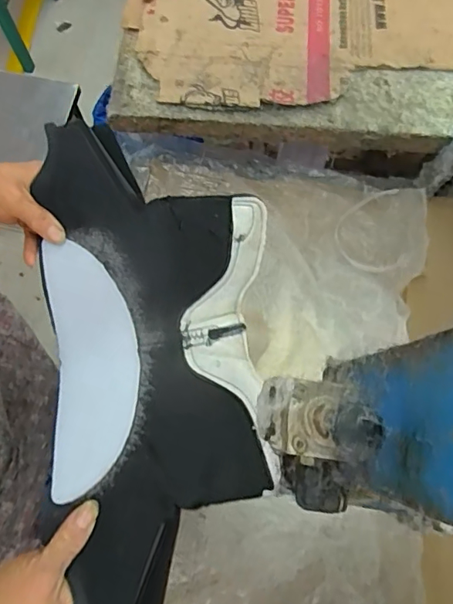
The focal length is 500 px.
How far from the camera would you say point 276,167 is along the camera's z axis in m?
0.708

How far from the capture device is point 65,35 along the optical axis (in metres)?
1.448

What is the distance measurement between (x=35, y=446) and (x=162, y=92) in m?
0.472

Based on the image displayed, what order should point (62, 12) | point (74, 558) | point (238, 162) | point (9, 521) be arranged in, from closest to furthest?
point (74, 558) < point (9, 521) < point (238, 162) < point (62, 12)

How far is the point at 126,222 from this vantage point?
0.413 meters

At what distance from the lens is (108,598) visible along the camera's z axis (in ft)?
1.247

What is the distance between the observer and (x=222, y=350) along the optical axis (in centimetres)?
45.3

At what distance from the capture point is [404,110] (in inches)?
24.63

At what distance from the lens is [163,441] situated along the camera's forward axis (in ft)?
1.382

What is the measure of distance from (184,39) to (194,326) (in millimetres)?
414

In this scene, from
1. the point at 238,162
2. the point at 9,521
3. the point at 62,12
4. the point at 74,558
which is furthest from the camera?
the point at 62,12

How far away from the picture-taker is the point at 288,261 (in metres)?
0.672

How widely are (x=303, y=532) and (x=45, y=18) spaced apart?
1.562 m

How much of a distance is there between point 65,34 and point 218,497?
5.006 ft

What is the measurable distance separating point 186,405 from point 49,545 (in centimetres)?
14.0

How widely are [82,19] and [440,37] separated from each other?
4.089 feet

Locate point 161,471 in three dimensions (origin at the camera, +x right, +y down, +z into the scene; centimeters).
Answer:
(-5.3, 12.9, 41.4)

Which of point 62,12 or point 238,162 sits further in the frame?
point 62,12

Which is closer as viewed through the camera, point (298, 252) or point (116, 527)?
point (116, 527)

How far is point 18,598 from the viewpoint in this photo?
14.50 inches

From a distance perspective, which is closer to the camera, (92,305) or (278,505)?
(92,305)

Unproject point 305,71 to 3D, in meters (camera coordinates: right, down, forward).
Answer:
(0.103, -0.301, 0.626)

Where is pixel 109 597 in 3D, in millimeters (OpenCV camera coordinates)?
(-84, 203, 381)
